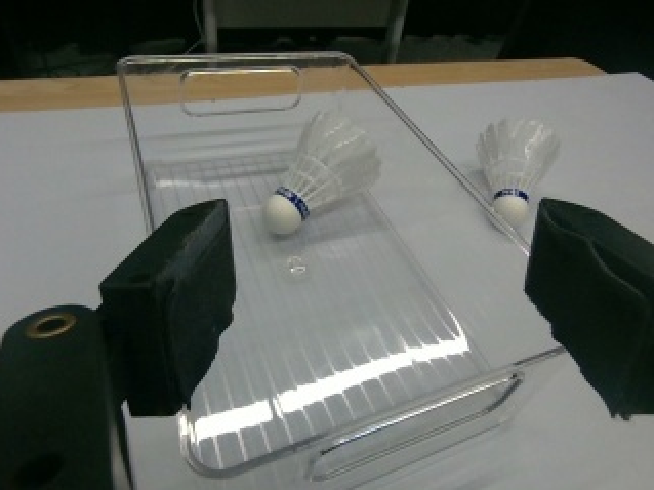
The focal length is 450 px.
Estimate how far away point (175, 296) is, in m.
0.076
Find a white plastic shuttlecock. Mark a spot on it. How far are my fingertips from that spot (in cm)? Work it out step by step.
Where the fingertips would meet: at (390, 254), depth ≈ 11.2 cm
White plastic shuttlecock: at (517, 142), depth ≈ 33.5 cm
Forward = object depth - fingertip depth = 33.5 - 11.2 = 22.3 cm
Right of the fingertips ≈ 11.6 cm
Down from the fingertips ≈ -8.0 cm
Straight-line distance = √(forward² + right² + down²) = √(22.3² + 11.6² + (-8.0)²) = 26.4 cm
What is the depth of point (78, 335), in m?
0.067
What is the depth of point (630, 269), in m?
0.078
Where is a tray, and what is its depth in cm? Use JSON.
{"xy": [370, 370], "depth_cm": 22.7}
